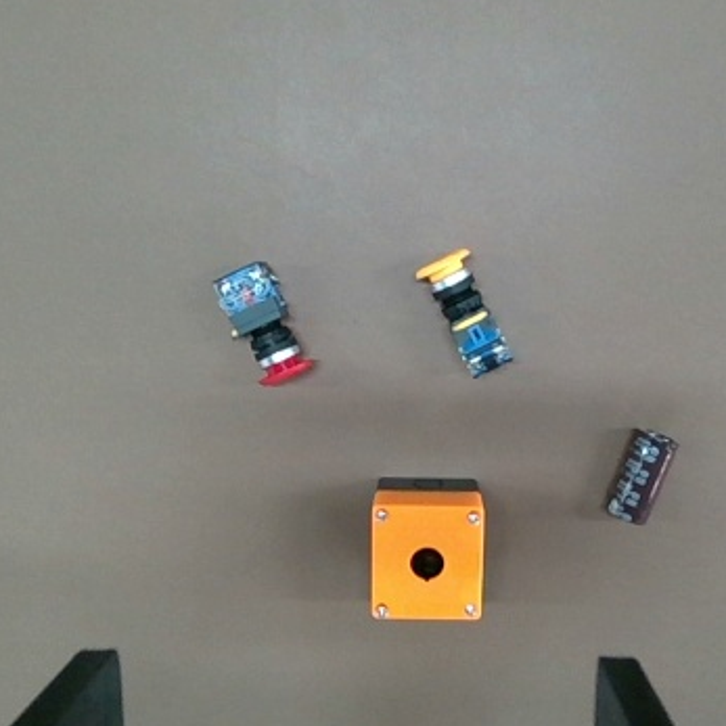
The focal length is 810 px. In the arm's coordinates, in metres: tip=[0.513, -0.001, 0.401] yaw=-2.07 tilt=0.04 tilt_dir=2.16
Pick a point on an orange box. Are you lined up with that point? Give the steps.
Orange box: pixel (429, 549)
Where the gripper would land: (407, 382)
Offset right in the image ≈ 0.014 m
Offset up in the image ≈ -0.105 m
Image right, in the arm's axes = (cos(yaw), sin(yaw)) = (cos(-2.07), sin(-2.07)) = (-0.479, -0.878)
Image up, in the arm's axes = (-sin(yaw), cos(yaw)) = (0.878, -0.479)
Move = offset right × image right + offset up × image up = 0.014 × (-0.479, -0.878) + (-0.105) × (0.878, -0.479) = (-0.099, 0.038) m
Goal = tip + move = (0.513, -0.001) + (-0.099, 0.038) = (0.414, 0.037) m
Distance to move = √((-0.099)² + 0.038²) = 0.106 m
Lined up (within 0.02 m)? 0.106 ≥ 0.02, so no
